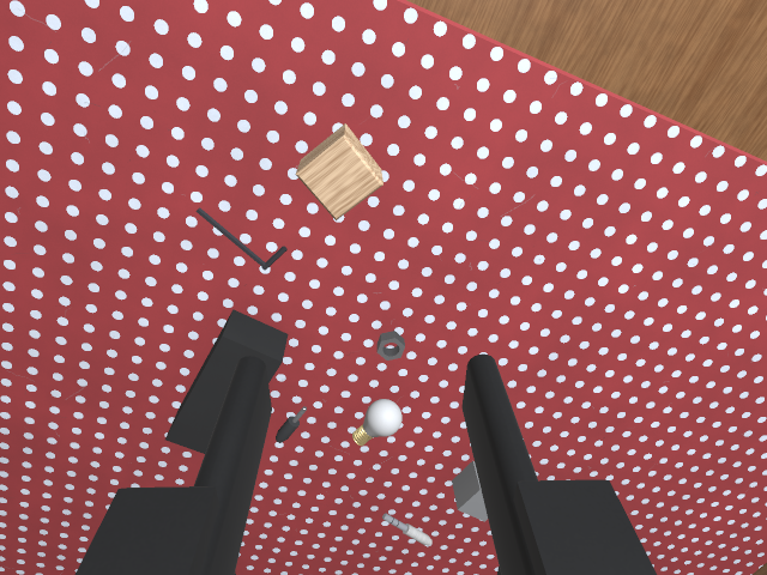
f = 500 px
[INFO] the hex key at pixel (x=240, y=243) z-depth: 0.34 metres
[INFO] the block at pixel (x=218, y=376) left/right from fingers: Left: 0.11 metres
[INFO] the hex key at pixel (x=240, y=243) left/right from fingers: Left: 0.09 metres
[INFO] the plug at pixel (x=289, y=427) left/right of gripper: Left
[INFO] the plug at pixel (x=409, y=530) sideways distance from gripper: Right: 0.04 metres
